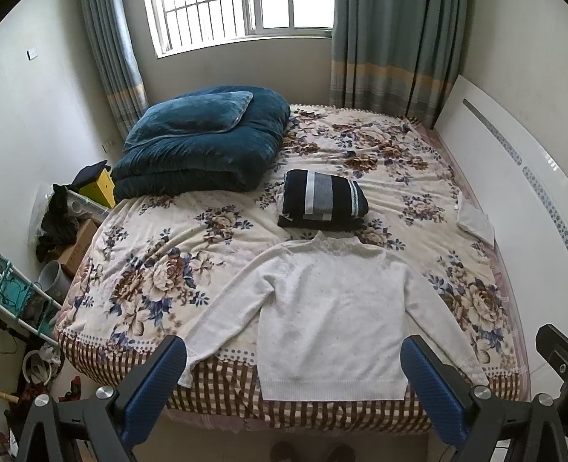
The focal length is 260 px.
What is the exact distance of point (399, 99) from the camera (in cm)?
159.4

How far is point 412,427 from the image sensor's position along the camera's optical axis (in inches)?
21.16

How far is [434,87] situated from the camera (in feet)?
4.67

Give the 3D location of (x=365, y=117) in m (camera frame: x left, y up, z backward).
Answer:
(-0.493, 0.708, -1.477)

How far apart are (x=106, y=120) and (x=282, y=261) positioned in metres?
2.23

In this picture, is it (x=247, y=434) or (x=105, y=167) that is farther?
(x=105, y=167)

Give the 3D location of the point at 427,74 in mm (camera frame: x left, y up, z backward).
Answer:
(-952, 1109, -1381)

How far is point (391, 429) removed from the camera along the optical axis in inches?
21.47

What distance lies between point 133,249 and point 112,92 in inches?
67.79

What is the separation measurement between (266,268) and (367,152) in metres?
0.79

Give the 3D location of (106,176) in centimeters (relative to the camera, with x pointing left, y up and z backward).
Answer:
(130.3, 43.7, -160.5)

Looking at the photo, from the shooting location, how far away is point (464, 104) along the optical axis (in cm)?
121.8

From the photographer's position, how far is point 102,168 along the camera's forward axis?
1544 millimetres

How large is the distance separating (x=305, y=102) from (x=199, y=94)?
81.8cm

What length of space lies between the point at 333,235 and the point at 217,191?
1.703 ft

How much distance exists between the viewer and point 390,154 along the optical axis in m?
1.21

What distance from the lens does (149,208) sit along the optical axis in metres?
1.08

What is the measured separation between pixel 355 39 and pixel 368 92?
0.42 m

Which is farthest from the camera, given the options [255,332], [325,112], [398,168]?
[325,112]

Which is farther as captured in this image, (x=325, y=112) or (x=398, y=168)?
(x=325, y=112)

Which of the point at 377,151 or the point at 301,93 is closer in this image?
the point at 377,151

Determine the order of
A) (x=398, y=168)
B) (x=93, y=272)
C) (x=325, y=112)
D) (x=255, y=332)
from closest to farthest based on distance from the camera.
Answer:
(x=255, y=332) < (x=93, y=272) < (x=398, y=168) < (x=325, y=112)

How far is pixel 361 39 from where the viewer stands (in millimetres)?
1306
